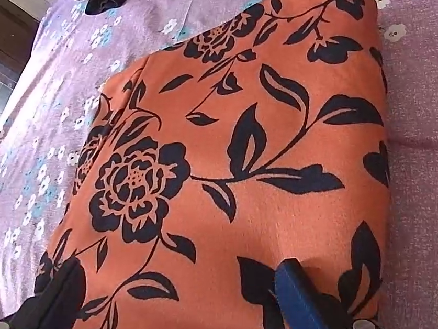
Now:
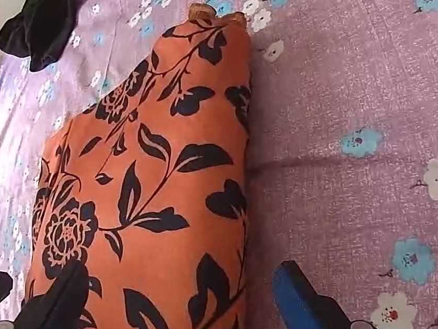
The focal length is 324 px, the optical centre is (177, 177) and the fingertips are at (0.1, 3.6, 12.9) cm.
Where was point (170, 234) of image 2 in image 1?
[316, 196]
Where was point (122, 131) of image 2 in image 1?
[228, 71]
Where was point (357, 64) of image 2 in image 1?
out of view
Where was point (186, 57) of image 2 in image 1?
[320, 6]
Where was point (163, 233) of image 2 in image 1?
[306, 195]
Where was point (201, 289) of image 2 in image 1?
[355, 264]
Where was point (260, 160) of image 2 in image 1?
[389, 134]
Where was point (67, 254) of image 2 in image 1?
[132, 204]
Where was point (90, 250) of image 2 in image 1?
[175, 202]
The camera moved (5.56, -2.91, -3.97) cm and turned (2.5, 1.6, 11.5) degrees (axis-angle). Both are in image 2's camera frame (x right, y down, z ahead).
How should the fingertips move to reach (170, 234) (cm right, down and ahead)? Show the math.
Same point in image 1: (316, 196)
Lens distortion: large, but it mostly cancels out here
Corrected for the turn = (316, 196) rotated by (-2.5, -1.6, -11.5) degrees = (308, 183)
Disparity in x = 308 - 170 = 138 px
Pixels from centre = 308 - 177 = 131 px
Depth = (focal length × move right - pixels from centre × move ahead) / disparity = (324 × 5.56 - 131 × (-3.97)) / 138 = (1801.44 - (-520.07)) / 138 = 2321.51 / 138 = 16.8 cm
Right of the camera = (x - centre x) × depth / focal length = (170 - 177) × 16.8 / 324 = -0.4 cm
Down from the camera = (y - centre y) × depth / focal length = (234 - 177) × 16.8 / 324 = 3.0 cm
From the fingertips = (right, down, depth) - fingertips = (-0.4, 3.0, 16.8) - (0.1, 3.6, 12.9) = (-0.5, -0.6, 3.9) cm
Between the fingers? no
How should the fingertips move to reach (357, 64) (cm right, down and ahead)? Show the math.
Same point in image 1: out of view, so can't triangulate
Depth by eye ≈ 17.3 cm
Right of the camera ≈ 11.4 cm
Down from the camera ≈ -7.2 cm
From the fingertips = (right, down, depth) - fingertips = (11.4, -7.2, 17.3) - (0.1, 3.6, 12.9) = (11.3, -10.8, 4.4) cm
Between the fingers? no
